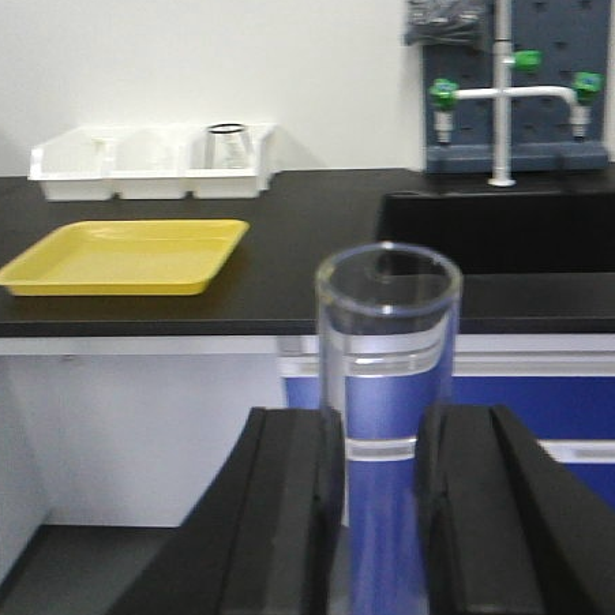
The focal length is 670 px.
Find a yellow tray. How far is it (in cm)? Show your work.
Pixel: (109, 257)
Edges: (15, 258), (226, 256)
Size in the image = √((226 - 15)² + (258 - 256)²) = 211 px
Actual size ≈ 33.6 cm
Distance from the camera = focal length · actual size / size in the image = 670 · 33.6 / 211 = 106.7 cm
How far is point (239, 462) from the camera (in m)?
0.101
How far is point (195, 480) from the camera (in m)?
1.451
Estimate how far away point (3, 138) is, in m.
1.587
